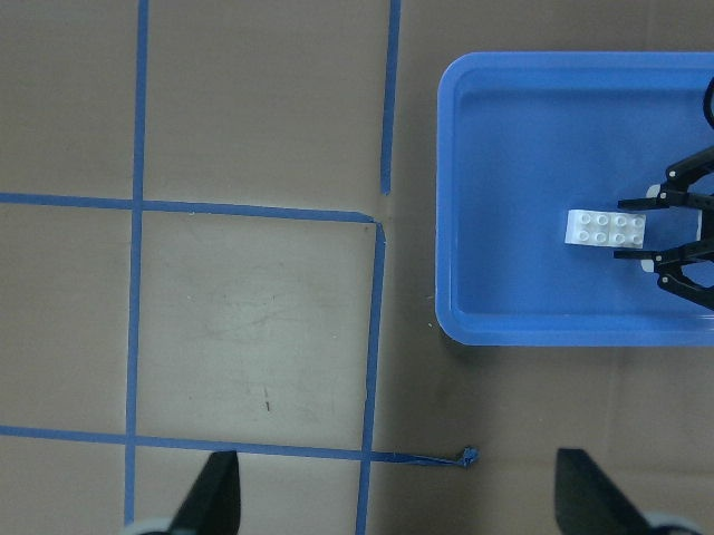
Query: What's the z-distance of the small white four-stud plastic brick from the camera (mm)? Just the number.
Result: 480
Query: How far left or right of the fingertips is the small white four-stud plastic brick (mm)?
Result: 211 to the right
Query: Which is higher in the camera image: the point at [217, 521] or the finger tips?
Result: the finger tips
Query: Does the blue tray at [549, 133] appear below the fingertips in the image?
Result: no
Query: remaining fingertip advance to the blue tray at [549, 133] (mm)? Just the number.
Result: 348
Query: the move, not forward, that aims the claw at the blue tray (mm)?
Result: 168 to the right / 152 up
